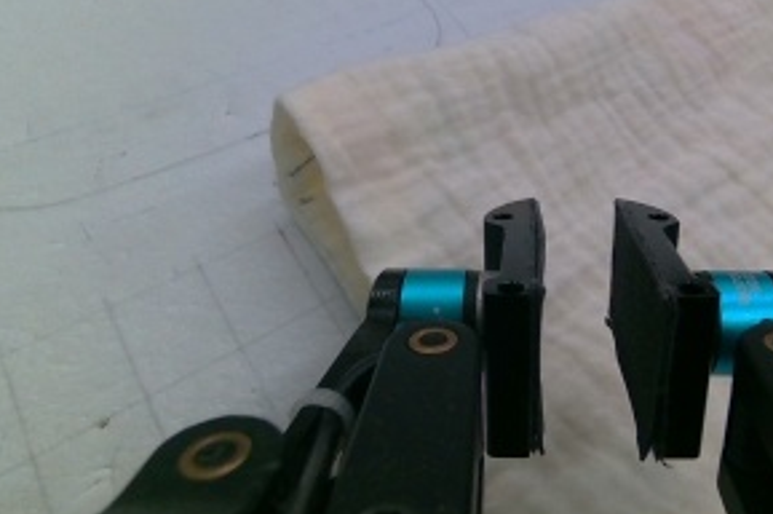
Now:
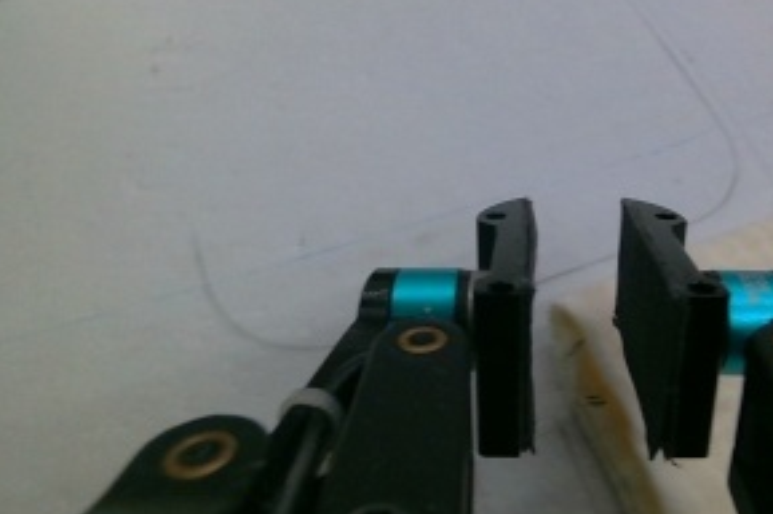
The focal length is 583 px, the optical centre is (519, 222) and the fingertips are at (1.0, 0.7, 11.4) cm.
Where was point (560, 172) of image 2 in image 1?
[283, 52]
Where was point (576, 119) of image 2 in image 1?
[298, 13]
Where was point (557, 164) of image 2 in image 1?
[280, 47]
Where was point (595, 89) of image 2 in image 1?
out of view
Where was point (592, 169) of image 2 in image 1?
[313, 48]
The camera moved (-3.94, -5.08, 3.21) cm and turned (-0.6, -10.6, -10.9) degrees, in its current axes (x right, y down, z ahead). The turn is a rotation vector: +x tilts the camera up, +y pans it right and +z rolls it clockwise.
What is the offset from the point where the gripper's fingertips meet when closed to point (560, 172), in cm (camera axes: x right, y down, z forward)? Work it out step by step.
In image 1: (283, 52)
Lens distortion: small
Without the rotation = (283, 52) rotated by (0.6, 10.6, 10.9) degrees = (434, 24)
Disparity in y = 24 - 172 = -148 px
Pixels from centre = 24 - 222 = -198 px
Depth = (focal length * move down - pixels from centre * move ahead) / disparity = (583 * (-5.08) - (-198) * 3.21) / (-148) = (-2961.64 - (-635.58)) / (-148) = -2326.06 / (-148) = 15.7 cm
Right of the camera = (x - centre x) * depth / focal length = (560 - 519) * 15.7 / 583 = 1.1 cm
Down from the camera = (y - centre y) * depth / focal length = (172 - 222) * 15.7 / 583 = -1.3 cm
From the fingertips = (right, down, depth) - fingertips = (1.1, -1.3, 15.7) - (1.0, 0.7, 11.4) = (0.1, -2.0, 4.3) cm
Would closing now pinch that exact spot? no
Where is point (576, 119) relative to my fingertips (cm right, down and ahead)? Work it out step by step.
In image 1: (298, 13)
Lens distortion: small
Without the rotation = (298, 13) rotated by (0.6, 10.6, 10.9) degrees = (455, -11)
Disparity in y = -11 - 119 = -130 px
Pixels from centre = -11 - 222 = -233 px
Depth = (focal length * move down - pixels from centre * move ahead) / disparity = (583 * (-5.08) - (-233) * 3.21) / (-130) = (-2961.64 - (-747.93)) / (-130) = -2213.71 / (-130) = 17.0 cm
Right of the camera = (x - centre x) * depth / focal length = (576 - 519) * 17.0 / 583 = 1.7 cm
Down from the camera = (y - centre y) * depth / focal length = (119 - 222) * 17.0 / 583 = -3.0 cm
From the fingertips = (right, down, depth) - fingertips = (1.7, -3.0, 17.0) - (1.0, 0.7, 11.4) = (0.7, -3.7, 5.6) cm
Would closing now pinch that exact spot? no
